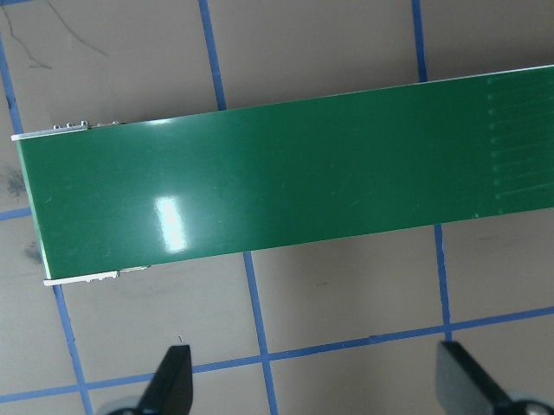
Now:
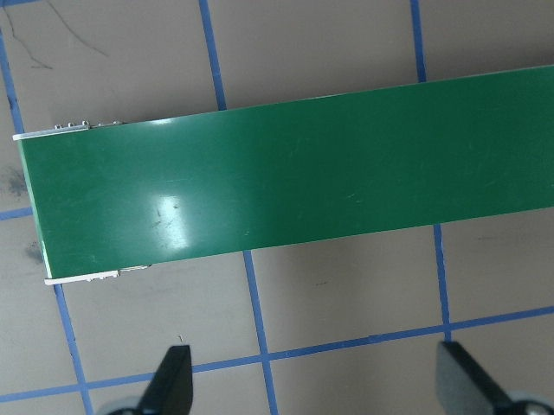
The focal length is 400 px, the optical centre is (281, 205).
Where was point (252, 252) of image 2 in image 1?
[252, 252]
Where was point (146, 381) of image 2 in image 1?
[146, 382]
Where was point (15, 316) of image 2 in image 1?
[14, 316]
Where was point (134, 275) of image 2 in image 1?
[134, 276]
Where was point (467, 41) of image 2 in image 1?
[469, 40]
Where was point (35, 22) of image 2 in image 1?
[34, 22]
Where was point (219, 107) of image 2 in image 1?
[219, 107]
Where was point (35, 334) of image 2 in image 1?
[34, 334]
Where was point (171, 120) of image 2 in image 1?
[171, 120]
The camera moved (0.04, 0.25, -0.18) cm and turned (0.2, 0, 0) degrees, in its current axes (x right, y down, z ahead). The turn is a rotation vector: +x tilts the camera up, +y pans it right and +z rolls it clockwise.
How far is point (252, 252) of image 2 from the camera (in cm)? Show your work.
In image 1: (252, 252)
Lens distortion: small
Corrected for the turn = (252, 252) rotated by (-0.2, 0, 0) degrees = (252, 253)
Disparity in y = 253 - 252 = 1 px, too small to triangulate
Estimated depth ≈ 50.2 cm
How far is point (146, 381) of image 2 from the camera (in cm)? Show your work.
In image 1: (146, 382)
Lens distortion: small
Corrected for the turn = (146, 382) rotated by (-0.2, 0, 0) degrees = (146, 384)
Disparity in y = 384 - 381 = 3 px, too small to triangulate
Estimated depth ≈ 52.1 cm
